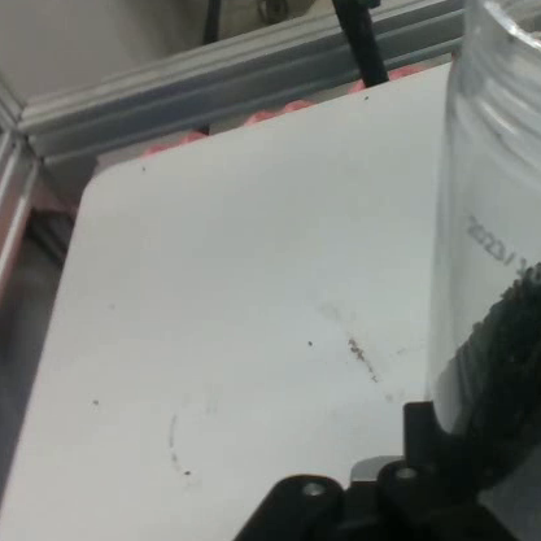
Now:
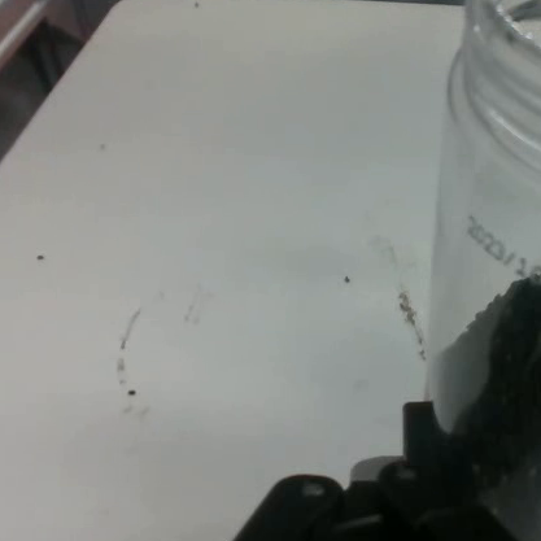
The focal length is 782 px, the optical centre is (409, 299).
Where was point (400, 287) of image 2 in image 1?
[348, 335]
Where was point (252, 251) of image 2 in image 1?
[239, 346]
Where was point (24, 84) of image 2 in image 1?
[34, 261]
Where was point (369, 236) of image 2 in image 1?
[318, 306]
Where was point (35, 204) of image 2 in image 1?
[79, 365]
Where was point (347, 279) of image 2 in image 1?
[310, 343]
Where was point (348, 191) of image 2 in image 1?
[295, 277]
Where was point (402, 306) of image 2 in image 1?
[352, 349]
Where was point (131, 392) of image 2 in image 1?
[187, 473]
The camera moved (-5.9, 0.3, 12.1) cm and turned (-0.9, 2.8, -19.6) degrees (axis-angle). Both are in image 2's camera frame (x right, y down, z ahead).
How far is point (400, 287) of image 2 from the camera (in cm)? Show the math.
In image 1: (348, 335)
Lens distortion: small
Corrected for the turn = (348, 335) rotated by (0.9, -2.8, 19.6) degrees = (304, 294)
Disparity in x = 304 − 400 = -96 px
Pixels from centre = 304 − 409 = -105 px
Depth = (focal length × move right − pixels from centre × move ahead) ÷ disparity = (782 × (-5.9) − (-105) × 12.1) ÷ (-96) = (-4613.8 − (-1270.5)) ÷ (-96) = -3343.3 ÷ (-96) = 34.8 cm
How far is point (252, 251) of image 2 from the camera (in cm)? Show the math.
In image 1: (239, 346)
Lens distortion: small
Corrected for the turn = (239, 346) rotated by (0.9, -2.8, 19.6) degrees = (195, 267)
Disparity in x = 195 − 252 = -57 px
Pixels from centre = 195 − 409 = -214 px
Depth = (focal length × move right − pixels from centre × move ahead) ÷ disparity = (782 × (-5.9) − (-214) × 12.1) ÷ (-57) = (-4613.8 − (-2589.4)) ÷ (-57) = -2024.4 ÷ (-57) = 35.5 cm
